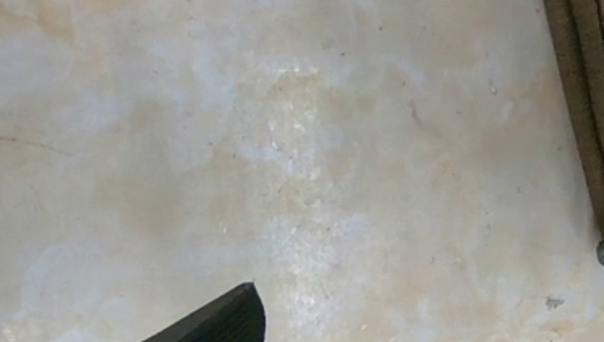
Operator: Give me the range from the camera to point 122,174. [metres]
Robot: 0.234 metres
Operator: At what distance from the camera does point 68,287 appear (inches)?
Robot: 9.1 inches
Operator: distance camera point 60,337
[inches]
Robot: 9.1 inches
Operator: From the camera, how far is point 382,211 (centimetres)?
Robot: 27.0 centimetres
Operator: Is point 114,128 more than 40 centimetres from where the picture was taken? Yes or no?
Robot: no
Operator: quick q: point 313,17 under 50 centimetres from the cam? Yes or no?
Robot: yes
